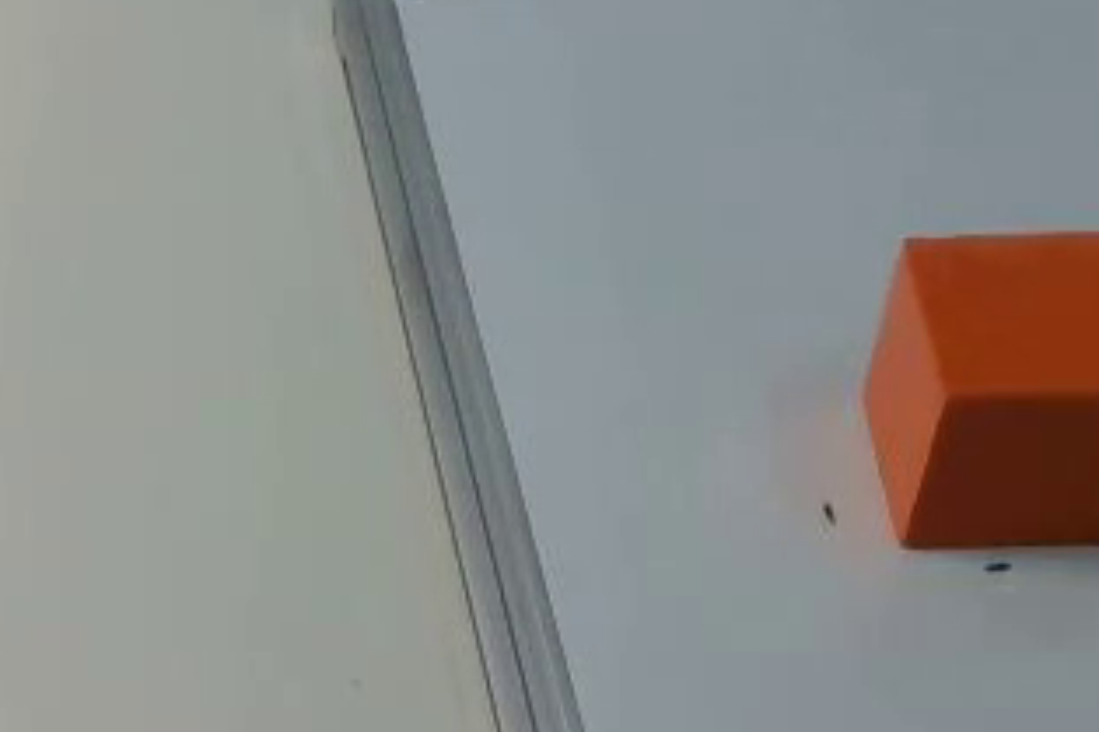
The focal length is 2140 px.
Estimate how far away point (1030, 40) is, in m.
0.602
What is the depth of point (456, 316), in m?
0.534
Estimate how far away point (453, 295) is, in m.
0.539
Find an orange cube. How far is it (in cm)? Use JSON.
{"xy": [1020, 394], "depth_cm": 43.9}
